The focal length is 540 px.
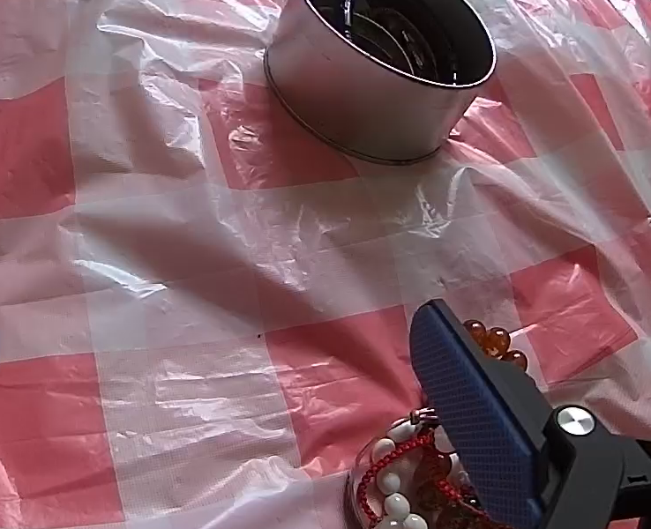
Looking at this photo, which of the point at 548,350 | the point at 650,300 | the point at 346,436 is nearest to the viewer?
the point at 346,436

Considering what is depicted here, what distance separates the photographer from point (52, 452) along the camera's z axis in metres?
0.136

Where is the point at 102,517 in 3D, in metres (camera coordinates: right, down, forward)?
(-0.056, 0.073, 0.131)

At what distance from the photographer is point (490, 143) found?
0.867 feet

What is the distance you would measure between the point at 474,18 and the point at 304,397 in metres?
0.189

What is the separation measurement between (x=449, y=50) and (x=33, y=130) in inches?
7.80

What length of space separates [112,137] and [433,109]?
0.126 metres

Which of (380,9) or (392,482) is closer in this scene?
(392,482)

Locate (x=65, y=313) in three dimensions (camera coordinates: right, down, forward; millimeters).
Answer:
(-81, 18, 160)

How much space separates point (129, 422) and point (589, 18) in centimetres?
40.9

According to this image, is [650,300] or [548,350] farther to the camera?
[650,300]

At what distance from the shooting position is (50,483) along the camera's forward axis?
131mm

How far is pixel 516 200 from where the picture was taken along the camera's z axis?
24.6cm

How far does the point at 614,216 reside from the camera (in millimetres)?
259

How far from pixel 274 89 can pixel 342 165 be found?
0.152 ft

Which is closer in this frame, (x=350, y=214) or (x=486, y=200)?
(x=350, y=214)

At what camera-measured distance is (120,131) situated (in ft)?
0.611

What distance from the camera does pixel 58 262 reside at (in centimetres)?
16.6

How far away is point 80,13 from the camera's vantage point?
195 millimetres

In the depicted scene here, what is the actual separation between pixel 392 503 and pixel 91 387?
0.339ft

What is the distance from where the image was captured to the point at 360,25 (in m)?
0.240

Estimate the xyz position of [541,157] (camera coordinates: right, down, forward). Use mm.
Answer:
(116, -50, 268)

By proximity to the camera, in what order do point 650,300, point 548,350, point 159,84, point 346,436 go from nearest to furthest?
point 346,436, point 159,84, point 548,350, point 650,300
